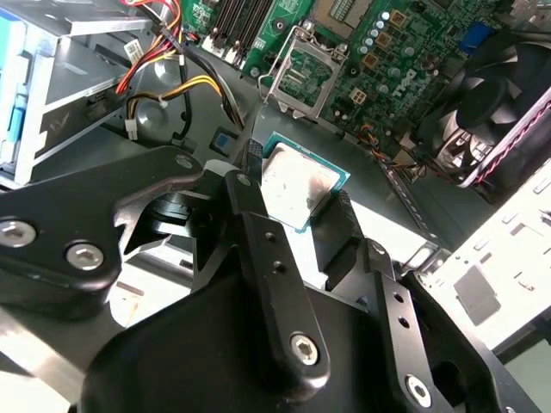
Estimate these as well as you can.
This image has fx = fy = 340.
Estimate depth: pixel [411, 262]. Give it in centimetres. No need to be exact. It's about 23 centimetres away.
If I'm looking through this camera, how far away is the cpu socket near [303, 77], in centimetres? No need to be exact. Roughly 30 centimetres.
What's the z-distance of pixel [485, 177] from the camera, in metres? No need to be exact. That's 0.20 metres.
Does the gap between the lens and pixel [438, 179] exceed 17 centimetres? Yes
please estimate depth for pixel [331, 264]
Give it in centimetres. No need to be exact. Estimated at 13 centimetres.
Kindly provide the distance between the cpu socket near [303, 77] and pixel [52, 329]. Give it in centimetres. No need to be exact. Straight line: 28 centimetres.
